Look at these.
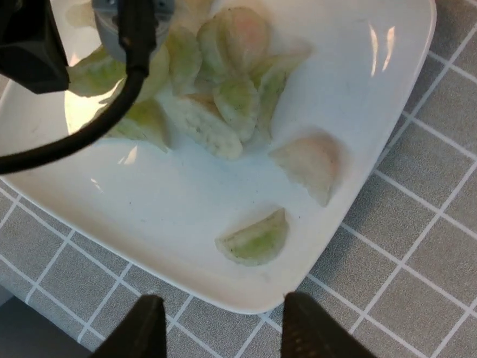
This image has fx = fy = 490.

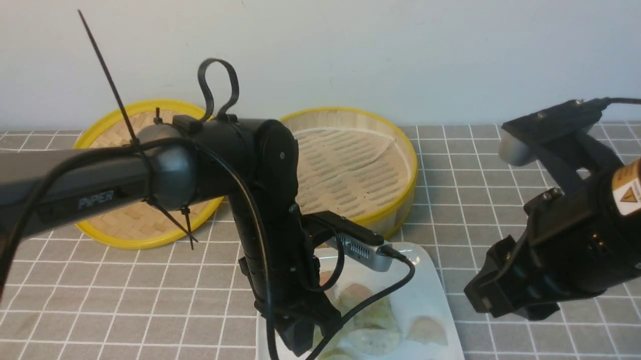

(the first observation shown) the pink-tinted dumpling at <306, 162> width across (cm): 3.9
